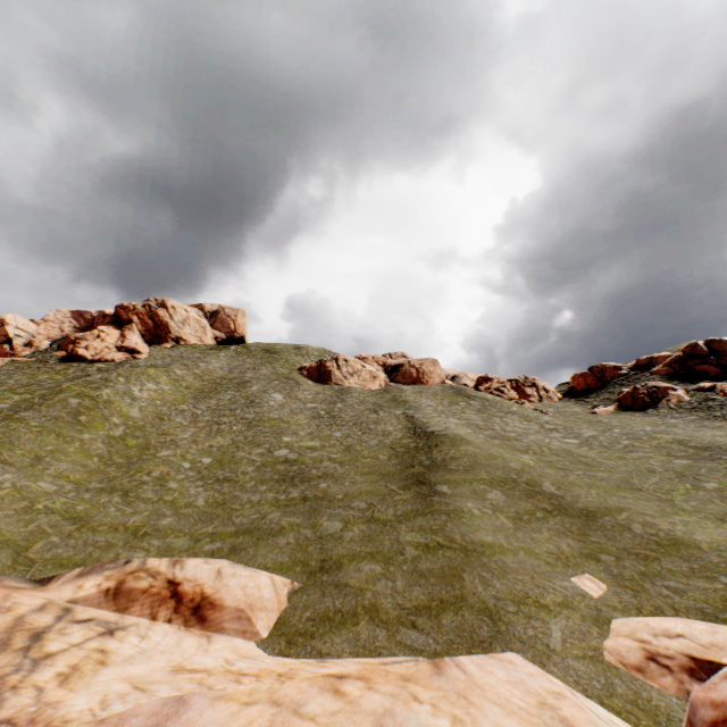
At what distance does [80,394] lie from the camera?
33.2 metres

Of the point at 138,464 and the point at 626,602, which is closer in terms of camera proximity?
the point at 626,602

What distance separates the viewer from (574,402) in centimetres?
5325

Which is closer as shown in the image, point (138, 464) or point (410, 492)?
point (410, 492)

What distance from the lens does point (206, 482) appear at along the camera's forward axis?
2438cm

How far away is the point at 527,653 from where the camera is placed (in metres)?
9.45

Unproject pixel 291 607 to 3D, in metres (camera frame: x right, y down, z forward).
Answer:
(-2.44, 8.23, 12.28)

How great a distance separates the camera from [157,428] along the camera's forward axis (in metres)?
32.6

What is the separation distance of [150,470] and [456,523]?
828 inches

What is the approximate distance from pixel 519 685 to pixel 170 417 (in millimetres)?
38164

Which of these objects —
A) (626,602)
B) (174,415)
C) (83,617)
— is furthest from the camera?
(174,415)

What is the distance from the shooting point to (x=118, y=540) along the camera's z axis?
17.2 m

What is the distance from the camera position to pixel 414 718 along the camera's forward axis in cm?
310

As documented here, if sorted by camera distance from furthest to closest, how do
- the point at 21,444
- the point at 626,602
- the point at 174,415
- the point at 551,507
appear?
the point at 174,415 → the point at 21,444 → the point at 551,507 → the point at 626,602

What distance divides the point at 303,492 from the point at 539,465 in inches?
599

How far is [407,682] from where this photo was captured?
11.9 feet

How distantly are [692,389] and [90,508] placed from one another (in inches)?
2216

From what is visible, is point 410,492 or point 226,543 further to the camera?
point 410,492

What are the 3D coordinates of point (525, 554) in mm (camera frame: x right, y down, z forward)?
(6255, 7397, 14047)

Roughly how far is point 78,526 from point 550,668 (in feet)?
68.3

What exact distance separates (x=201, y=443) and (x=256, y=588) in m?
22.2

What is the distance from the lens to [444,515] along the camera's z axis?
56.1 ft

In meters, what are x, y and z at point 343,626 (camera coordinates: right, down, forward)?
(-0.60, 7.99, 11.04)
